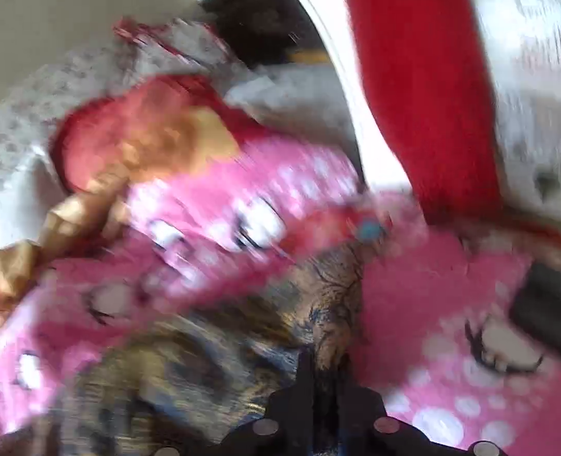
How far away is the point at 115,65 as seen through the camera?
0.71 meters

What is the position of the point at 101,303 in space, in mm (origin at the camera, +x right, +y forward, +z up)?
(-171, 260, -63)

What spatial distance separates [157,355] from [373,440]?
127 mm

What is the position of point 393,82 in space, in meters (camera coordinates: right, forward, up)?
(0.075, 0.200, 0.107)

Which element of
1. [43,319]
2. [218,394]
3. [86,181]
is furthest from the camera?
[86,181]

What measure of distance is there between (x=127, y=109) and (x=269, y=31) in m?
0.51

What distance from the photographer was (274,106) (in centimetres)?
56.9

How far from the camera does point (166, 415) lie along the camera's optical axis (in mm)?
131

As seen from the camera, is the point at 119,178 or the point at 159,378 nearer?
the point at 159,378

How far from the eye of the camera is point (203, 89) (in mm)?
682

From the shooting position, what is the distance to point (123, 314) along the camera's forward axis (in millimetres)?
256

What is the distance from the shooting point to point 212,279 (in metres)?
0.27

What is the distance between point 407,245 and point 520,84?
0.16m

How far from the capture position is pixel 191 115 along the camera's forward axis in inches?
12.92

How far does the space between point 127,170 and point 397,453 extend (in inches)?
14.47

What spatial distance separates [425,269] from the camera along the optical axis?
19.3 cm

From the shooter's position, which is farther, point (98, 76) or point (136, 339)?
point (98, 76)

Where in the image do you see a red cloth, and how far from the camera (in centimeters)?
(416, 70), 18.7 centimeters

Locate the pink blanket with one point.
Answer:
(468, 381)

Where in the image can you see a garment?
(328, 308)
